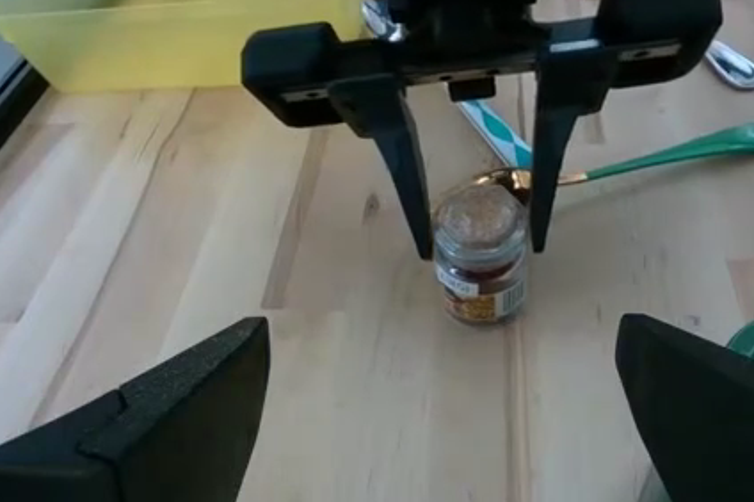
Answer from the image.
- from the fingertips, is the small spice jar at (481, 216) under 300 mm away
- yes
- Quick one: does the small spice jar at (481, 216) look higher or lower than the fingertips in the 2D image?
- higher
